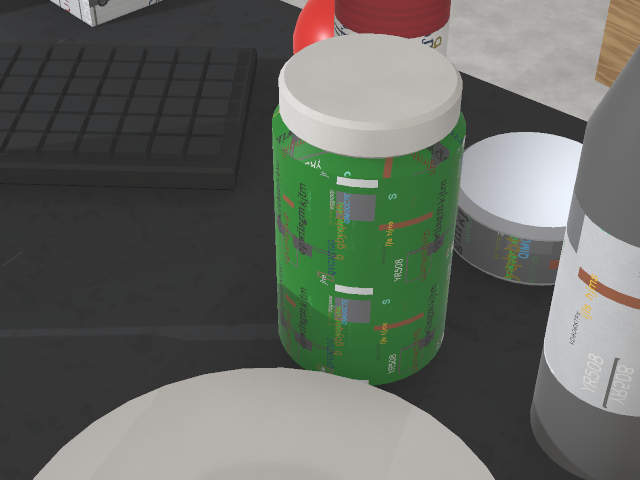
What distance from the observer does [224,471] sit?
1.302 ft

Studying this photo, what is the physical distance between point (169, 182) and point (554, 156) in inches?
7.69

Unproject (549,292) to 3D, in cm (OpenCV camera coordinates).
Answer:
(10.6, 2.4, 48.2)

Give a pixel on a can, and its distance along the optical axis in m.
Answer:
[516,205], 0.476 m

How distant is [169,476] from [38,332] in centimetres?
10.8

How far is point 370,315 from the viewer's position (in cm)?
40.3

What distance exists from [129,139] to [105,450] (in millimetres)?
205

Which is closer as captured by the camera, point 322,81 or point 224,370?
point 322,81

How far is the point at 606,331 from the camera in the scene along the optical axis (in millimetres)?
353

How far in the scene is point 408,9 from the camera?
46.0 centimetres

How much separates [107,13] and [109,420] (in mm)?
360

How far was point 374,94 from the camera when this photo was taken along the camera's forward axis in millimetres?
367

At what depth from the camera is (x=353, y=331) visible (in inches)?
16.12

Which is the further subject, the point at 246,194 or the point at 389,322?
the point at 246,194

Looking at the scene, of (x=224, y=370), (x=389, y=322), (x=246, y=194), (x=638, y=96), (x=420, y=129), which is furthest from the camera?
(x=246, y=194)

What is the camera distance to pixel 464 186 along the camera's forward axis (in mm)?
487

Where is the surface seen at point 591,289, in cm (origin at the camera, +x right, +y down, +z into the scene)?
(9.1, 1.7, 34.9)

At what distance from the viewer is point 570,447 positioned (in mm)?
395
